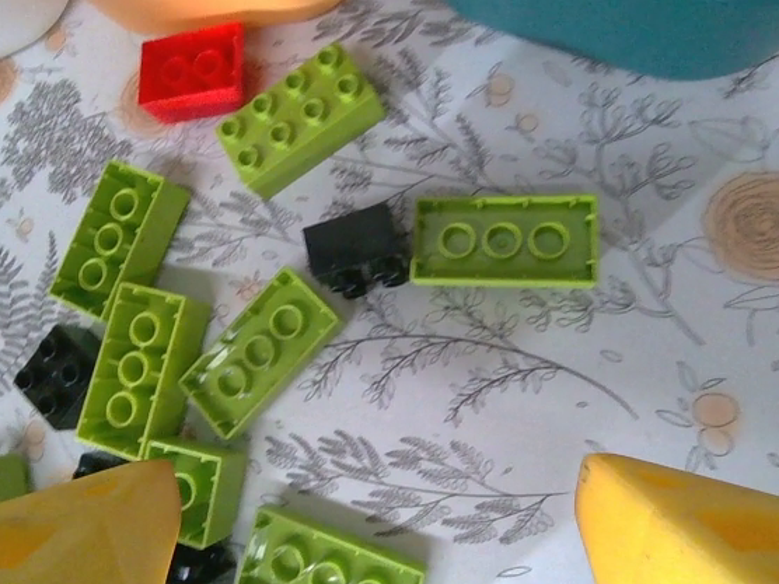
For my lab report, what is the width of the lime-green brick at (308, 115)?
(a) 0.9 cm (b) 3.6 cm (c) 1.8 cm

(b) 3.6 cm

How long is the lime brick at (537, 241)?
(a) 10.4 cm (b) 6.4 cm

(b) 6.4 cm

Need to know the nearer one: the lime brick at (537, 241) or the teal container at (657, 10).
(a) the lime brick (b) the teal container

(b) the teal container

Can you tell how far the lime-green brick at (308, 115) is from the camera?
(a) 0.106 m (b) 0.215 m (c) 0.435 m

(b) 0.215 m

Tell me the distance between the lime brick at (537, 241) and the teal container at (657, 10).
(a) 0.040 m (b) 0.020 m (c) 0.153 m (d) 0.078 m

(d) 0.078 m

